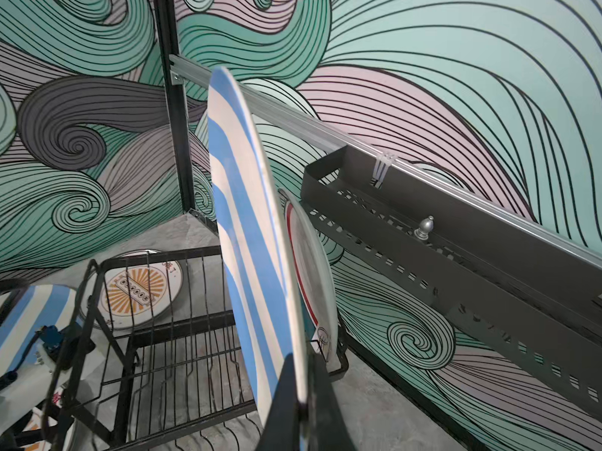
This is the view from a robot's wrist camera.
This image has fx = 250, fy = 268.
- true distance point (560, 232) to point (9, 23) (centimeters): 83
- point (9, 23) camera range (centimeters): 40
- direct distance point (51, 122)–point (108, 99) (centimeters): 11
